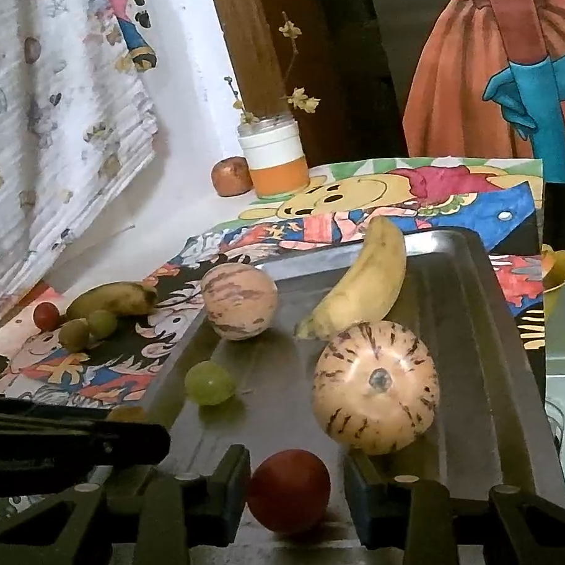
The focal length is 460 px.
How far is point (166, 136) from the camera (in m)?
0.624
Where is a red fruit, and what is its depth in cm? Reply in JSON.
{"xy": [290, 485], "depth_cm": 13.5}
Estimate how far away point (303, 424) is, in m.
0.227
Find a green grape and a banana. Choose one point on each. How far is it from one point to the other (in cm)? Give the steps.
Green grape: pixel (210, 385), depth ≈ 24.9 cm
Banana: pixel (369, 289), depth ≈ 26.8 cm
Difference across the image ≈ 10.4 cm
Depth difference = 26.8 - 24.9 = 1.9 cm
Distance = sqrt(difference across the image^2 + depth difference^2) = sqrt(10.4^2 + 1.9^2) = 10.6 cm
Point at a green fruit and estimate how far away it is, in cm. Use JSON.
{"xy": [104, 323], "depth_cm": 36.5}
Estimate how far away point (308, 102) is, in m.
0.501
